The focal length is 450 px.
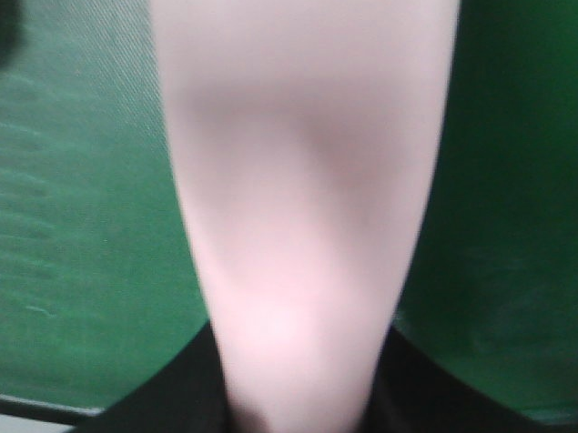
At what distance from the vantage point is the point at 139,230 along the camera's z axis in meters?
0.19

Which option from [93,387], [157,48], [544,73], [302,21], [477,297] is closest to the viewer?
[302,21]

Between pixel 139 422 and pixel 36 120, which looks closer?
pixel 139 422

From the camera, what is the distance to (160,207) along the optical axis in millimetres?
171

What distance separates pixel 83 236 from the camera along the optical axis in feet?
0.64

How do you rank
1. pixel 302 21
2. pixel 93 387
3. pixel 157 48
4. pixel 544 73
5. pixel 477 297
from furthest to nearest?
pixel 93 387, pixel 477 297, pixel 544 73, pixel 157 48, pixel 302 21

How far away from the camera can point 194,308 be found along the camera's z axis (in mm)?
200

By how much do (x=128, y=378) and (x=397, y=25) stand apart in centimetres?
20.7

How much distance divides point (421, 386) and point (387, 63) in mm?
52

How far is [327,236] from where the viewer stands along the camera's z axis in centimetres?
7.1

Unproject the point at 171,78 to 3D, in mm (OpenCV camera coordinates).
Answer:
(-19, -22, 73)

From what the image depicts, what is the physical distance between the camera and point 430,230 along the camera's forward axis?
7.18 inches

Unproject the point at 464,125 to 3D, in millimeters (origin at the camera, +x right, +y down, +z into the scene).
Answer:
(65, -34, 168)

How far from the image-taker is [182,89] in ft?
0.23

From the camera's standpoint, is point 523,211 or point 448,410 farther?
point 523,211

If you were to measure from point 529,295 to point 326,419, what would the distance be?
143 mm

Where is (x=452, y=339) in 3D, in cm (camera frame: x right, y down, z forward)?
(7.1, 5.4, 20.1)

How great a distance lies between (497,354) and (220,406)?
0.17 metres

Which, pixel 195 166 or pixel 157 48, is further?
pixel 157 48

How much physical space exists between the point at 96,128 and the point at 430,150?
0.12m

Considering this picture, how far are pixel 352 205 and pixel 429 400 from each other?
0.03 m

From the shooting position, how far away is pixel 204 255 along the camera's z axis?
76mm

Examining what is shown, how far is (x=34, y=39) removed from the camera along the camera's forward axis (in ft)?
0.51
